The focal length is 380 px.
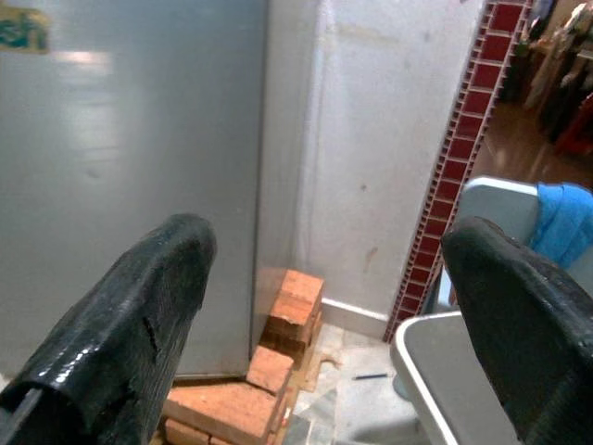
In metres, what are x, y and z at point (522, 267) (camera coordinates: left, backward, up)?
(-0.045, -0.072, -0.009)

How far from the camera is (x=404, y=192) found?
90.0 cm

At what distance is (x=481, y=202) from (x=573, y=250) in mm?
156

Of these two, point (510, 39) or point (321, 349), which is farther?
point (321, 349)

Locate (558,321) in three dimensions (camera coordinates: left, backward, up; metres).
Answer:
(-0.044, -0.061, -0.017)

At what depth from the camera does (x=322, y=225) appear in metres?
1.01

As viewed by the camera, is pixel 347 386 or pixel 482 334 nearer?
pixel 482 334

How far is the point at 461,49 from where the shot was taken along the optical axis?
73.0cm

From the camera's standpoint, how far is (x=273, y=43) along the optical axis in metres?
0.48

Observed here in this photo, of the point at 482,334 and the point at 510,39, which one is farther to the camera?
the point at 510,39

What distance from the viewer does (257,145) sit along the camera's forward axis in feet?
1.66

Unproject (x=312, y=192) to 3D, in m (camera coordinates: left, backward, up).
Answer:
(-0.048, -0.976, 0.071)

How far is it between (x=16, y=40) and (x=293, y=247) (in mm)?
738

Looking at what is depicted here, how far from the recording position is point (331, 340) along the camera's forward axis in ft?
3.58

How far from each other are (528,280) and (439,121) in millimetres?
816

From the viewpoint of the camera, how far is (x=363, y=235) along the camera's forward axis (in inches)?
38.78

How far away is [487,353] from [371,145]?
2.731 ft

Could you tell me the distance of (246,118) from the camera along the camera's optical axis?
487 millimetres

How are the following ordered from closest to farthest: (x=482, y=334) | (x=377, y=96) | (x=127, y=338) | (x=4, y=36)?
(x=127, y=338)
(x=482, y=334)
(x=4, y=36)
(x=377, y=96)

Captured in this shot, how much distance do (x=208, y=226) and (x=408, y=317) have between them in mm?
1030

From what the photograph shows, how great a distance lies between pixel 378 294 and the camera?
1051 millimetres

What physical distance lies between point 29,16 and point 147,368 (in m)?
0.61

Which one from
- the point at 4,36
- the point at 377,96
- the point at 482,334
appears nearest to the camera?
the point at 482,334
